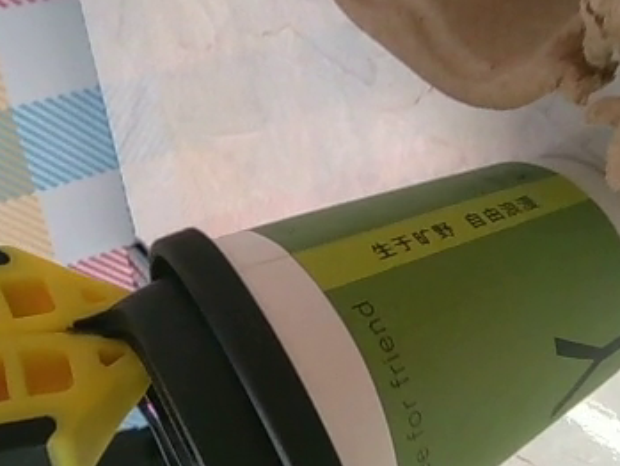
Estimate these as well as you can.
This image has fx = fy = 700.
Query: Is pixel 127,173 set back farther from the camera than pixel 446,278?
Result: Yes.
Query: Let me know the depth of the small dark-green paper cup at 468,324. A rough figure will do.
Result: 14 centimeters.
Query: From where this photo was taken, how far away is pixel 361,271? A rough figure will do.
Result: 14 centimeters.
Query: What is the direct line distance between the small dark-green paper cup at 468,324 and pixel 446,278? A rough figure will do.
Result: 1 centimeter.
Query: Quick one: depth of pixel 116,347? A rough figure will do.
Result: 15 centimeters.
